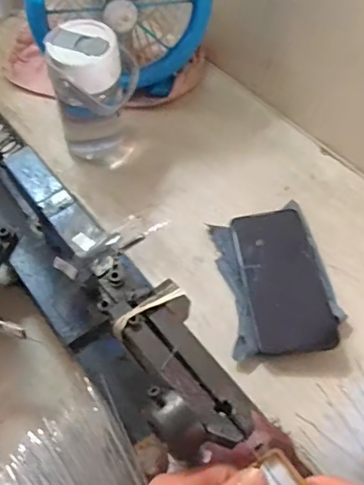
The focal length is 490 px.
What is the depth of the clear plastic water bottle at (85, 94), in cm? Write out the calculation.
Edges: (76, 18), (114, 169)
True size across the view ~ 18.5 cm
Apparent size = sqrt((114 - 76)**2 + (169 - 18)**2) = 156 px
Distance = focal length * true size / apparent size = 490 * 18.5 / 156 = 58.1 cm
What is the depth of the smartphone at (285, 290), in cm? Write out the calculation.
Edges: (271, 211), (301, 353)
True size across the view ~ 15.2 cm
Apparent size = sqrt((301 - 271)**2 + (353 - 211)**2) = 145 px
Distance = focal length * true size / apparent size = 490 * 15.2 / 145 = 51.4 cm
